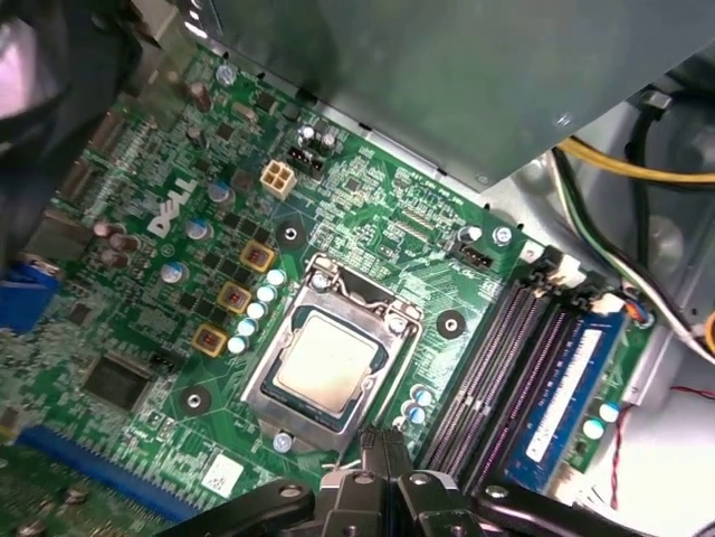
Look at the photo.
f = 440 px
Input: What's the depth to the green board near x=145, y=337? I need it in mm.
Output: The estimated depth of the green board near x=145, y=337 from the camera is 171 millimeters.
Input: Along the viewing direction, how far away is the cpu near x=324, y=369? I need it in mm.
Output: The cpu near x=324, y=369 sits 172 millimeters from the camera.
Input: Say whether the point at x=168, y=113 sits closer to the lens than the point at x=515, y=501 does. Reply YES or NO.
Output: NO.
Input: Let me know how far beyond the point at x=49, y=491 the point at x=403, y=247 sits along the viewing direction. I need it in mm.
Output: The point at x=403, y=247 sits deeper in the scene than the point at x=49, y=491, by 46 millimeters.
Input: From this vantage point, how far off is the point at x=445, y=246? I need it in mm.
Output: Judging by eye, the point at x=445, y=246 is 186 millimeters from the camera.
